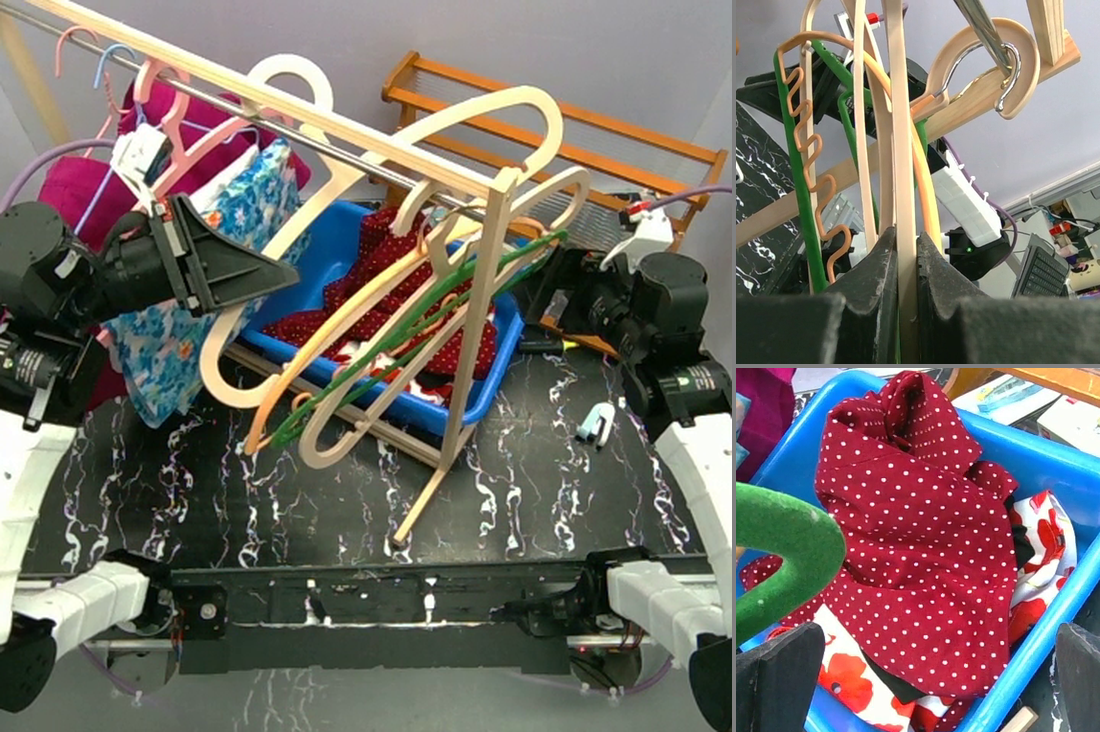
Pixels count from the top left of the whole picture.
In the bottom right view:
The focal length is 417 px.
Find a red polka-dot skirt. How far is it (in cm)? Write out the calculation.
Position in the image: (916, 539)
Endpoints: (888, 672), (948, 400)
Apparent span = sqrt((948 - 888)^2 + (672 - 400)^2) = 279 px
True span: about 24.2 cm
Distance from the camera = focal length * true span / apparent span = 417 * 24.2 / 279 = 36.2 cm
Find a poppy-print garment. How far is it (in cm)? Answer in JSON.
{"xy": [1040, 535], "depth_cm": 39.0}
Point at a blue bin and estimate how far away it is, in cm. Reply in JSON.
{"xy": [1074, 477], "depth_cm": 33.5}
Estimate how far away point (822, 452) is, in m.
0.33
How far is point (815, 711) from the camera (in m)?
0.34
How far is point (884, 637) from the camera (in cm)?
34.3
